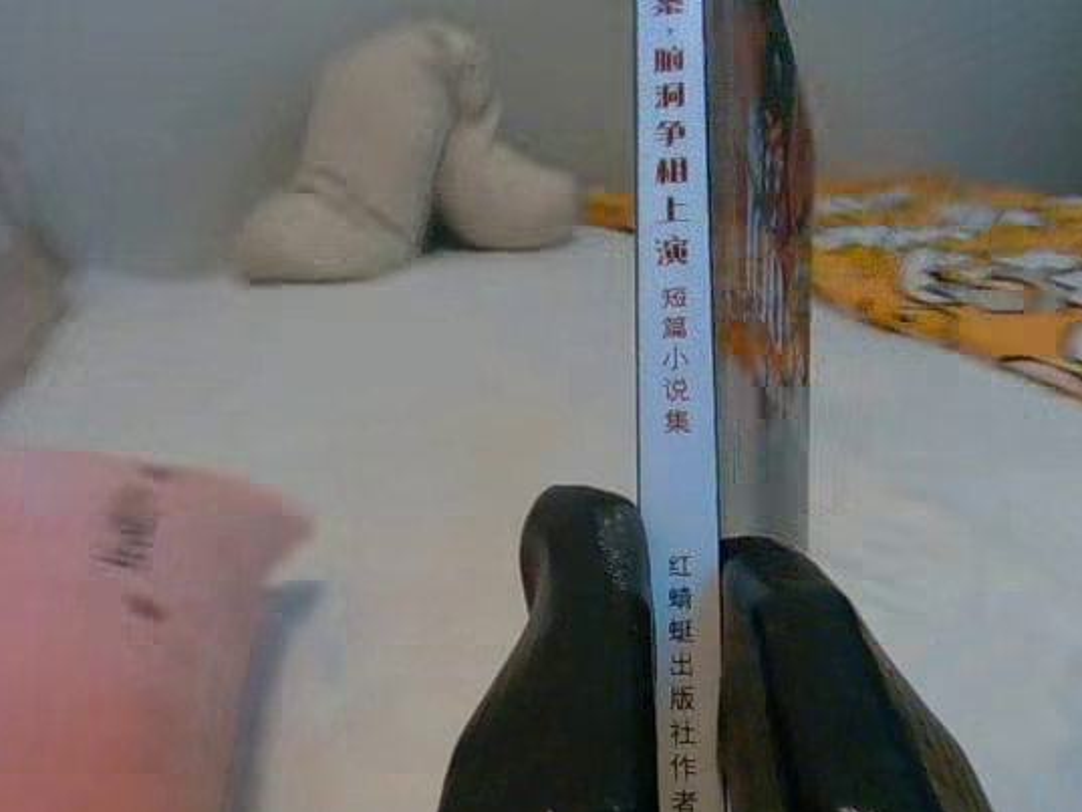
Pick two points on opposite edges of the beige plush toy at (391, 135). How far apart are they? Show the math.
Real span ~ 26.9 cm
Edge pixels: (374, 38), (412, 256)
Span in the image = sqrt((412 - 374)**2 + (256 - 38)**2) = 221 px
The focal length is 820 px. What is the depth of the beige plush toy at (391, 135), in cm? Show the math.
Distance = focal length * real span / span in the image = 820 * 26.9 / 221 = 99.8 cm
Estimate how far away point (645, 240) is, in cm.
9.7
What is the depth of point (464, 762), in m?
0.066
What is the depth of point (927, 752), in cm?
6.5
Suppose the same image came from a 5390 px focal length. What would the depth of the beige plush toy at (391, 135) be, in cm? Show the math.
Distance = focal length * real span / span in the image = 5390 * 26.9 / 221 = 656.1 cm
